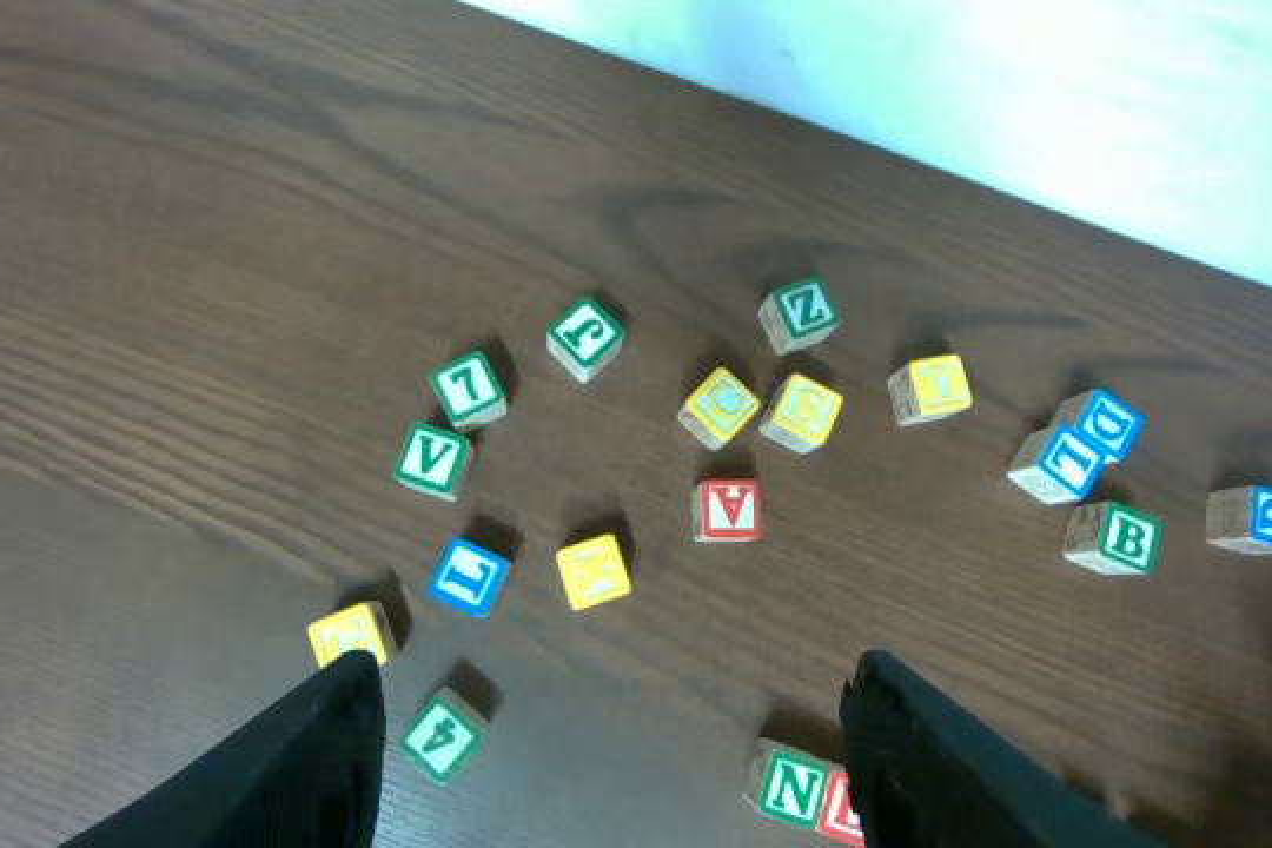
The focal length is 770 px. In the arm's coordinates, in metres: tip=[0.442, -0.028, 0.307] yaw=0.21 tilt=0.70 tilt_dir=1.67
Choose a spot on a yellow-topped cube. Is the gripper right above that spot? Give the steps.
Yellow-topped cube: pixel (594, 578)
Going straight down, the gripper lands at: (551, 630)
Error right in the image: about 0.020 m
Error up in the image: about 0.026 m
Image right, in the arm's axes = (cos(yaw), sin(yaw)) = (cos(0.21), sin(0.21)) = (0.978, 0.208)
Image up, in the arm's axes = (-sin(yaw), cos(yaw)) = (-0.208, 0.978)
Move = error right * image right + error up * image up = 0.020 * (0.978, 0.208) + 0.026 * (-0.208, 0.978) = (0.014, 0.030) m
Goal = tip + move = (0.442, -0.028) + (0.014, 0.030) = (0.456, 0.002) m
Length of the move = sqrt(0.014^2 + 0.030^2) = 0.033 m
Lined up (within 0.02 m)? 0.033 >= 0.02, so no
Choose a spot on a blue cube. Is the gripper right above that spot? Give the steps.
Blue cube: pixel (474, 568)
Going straight down, the gripper lands at: (551, 630)
Error right in the image: about -0.037 m
Error up in the image: about 0.030 m
Image right, in the arm's axes = (cos(yaw), sin(yaw)) = (cos(0.21), sin(0.21)) = (0.978, 0.208)
Image up, in the arm's axes = (-sin(yaw), cos(yaw)) = (-0.208, 0.978)
Move = error right * image right + error up * image up = -0.037 * (0.978, 0.208) + 0.030 * (-0.208, 0.978) = (-0.042, 0.022) m
Goal = tip + move = (0.442, -0.028) + (-0.042, 0.022) = (0.400, -0.006) m
Length of the move = sqrt((-0.042)^2 + 0.022^2) = 0.047 m
Lined up (within 0.02 m)? 0.047 >= 0.02, so no
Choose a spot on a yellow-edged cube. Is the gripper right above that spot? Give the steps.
Yellow-edged cube: pixel (349, 632)
Going straight down, the gripper lands at: (551, 630)
Error right in the image: about -0.095 m
Error up in the image: about 0.000 m
Image right, in the arm's axes = (cos(yaw), sin(yaw)) = (cos(0.21), sin(0.21)) = (0.978, 0.208)
Image up, in the arm's axes = (-sin(yaw), cos(yaw)) = (-0.208, 0.978)
Move = error right * image right + error up * image up = -0.095 * (0.978, 0.208) + 0.000 * (-0.208, 0.978) = (-0.093, -0.020) m
Goal = tip + move = (0.442, -0.028) + (-0.093, -0.020) = (0.349, -0.048) m
Length of the move = sqrt((-0.093)^2 + (-0.020)^2) = 0.095 m
Lined up (within 0.02 m)? 0.095 >= 0.02, so no
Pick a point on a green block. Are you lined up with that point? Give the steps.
Green block: pixel (448, 729)
Going straight down, the gripper lands at: (551, 630)
Error right in the image: about -0.047 m
Error up in the image: about -0.044 m
Image right, in the arm's axes = (cos(yaw), sin(yaw)) = (cos(0.21), sin(0.21)) = (0.978, 0.208)
Image up, in the arm's axes = (-sin(yaw), cos(yaw)) = (-0.208, 0.978)
Move = error right * image right + error up * image up = -0.047 * (0.978, 0.208) + (-0.044) * (-0.208, 0.978) = (-0.037, -0.053) m
Goal = tip + move = (0.442, -0.028) + (-0.037, -0.053) = (0.405, -0.081) m
Length of the move = sqrt((-0.037)^2 + (-0.053)^2) = 0.065 m
Lined up (within 0.02 m)? 0.065 >= 0.02, so no
